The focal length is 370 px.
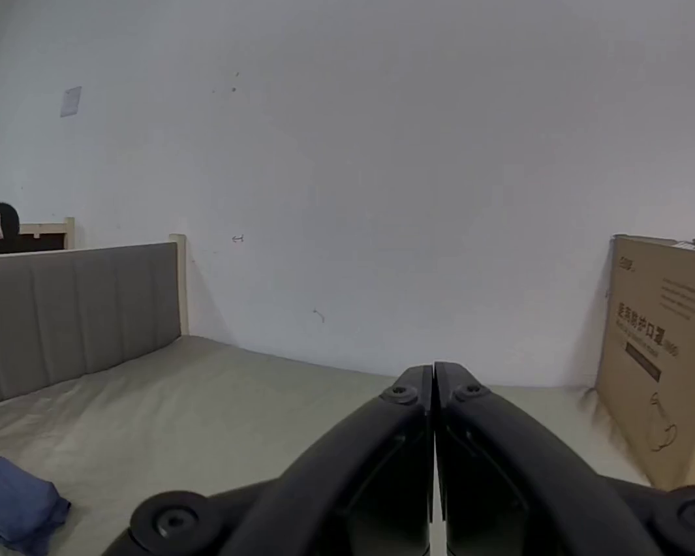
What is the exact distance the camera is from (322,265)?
1.270 m

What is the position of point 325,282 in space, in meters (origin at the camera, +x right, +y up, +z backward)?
(-0.076, -0.018, -1.277)

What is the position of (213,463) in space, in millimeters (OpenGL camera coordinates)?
(-299, -395, -728)

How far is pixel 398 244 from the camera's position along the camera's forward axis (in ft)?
3.843

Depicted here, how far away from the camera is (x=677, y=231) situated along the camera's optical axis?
862 millimetres

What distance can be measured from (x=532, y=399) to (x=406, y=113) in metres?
0.976

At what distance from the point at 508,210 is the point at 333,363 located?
2.569 feet

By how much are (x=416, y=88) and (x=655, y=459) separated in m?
1.222

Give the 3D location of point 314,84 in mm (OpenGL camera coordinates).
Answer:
(-141, 654, -1182)

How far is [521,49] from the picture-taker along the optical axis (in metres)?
0.929

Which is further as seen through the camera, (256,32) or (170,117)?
(170,117)

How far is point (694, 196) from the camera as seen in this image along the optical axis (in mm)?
817

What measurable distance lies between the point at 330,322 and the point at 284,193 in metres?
0.464

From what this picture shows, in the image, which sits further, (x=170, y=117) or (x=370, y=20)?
(x=170, y=117)

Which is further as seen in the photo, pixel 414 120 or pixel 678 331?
pixel 414 120

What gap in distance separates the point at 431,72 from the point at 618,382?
1.106 meters

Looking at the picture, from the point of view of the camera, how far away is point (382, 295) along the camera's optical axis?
1.216 m

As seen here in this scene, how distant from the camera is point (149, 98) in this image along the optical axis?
1455 mm

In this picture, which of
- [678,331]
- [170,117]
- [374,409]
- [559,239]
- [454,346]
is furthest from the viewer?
[170,117]

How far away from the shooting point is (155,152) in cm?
147.0

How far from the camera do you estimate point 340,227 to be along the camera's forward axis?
1226 mm

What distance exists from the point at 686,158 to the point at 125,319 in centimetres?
194.4

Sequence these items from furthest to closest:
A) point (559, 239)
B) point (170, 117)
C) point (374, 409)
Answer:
point (170, 117) → point (559, 239) → point (374, 409)
